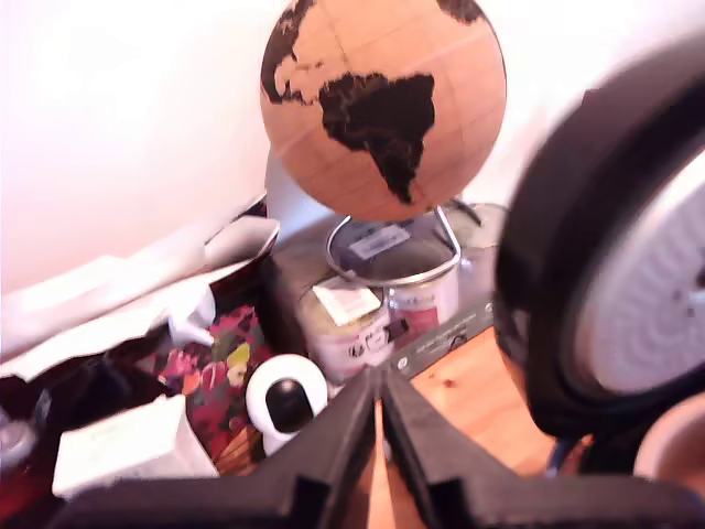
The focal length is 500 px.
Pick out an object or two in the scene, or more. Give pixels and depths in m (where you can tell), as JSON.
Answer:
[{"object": "paint can", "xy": [383, 309], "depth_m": 0.523}, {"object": "cork globe", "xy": [383, 104], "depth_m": 0.406}, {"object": "lid", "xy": [599, 265]}]

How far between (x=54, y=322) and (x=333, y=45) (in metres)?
0.34

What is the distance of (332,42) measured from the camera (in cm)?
39.9

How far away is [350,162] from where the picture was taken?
443mm

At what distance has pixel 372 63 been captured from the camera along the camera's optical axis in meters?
0.39

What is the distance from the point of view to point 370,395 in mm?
112

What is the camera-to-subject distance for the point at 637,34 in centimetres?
75.9

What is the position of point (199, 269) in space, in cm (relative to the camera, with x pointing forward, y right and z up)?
(52.9, -16.6, -0.6)

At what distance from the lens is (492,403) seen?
53.7 cm

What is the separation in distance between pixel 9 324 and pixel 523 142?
698mm

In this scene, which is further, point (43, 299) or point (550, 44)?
point (550, 44)

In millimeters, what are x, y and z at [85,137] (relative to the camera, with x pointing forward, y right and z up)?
(510, -276, 128)

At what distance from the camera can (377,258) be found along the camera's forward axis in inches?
22.53

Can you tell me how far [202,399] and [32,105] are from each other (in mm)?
327

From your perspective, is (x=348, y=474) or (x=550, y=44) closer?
(x=348, y=474)

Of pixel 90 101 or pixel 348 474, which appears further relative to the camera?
pixel 90 101

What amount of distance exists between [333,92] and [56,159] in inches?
12.00

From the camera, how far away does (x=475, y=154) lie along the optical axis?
1.464ft
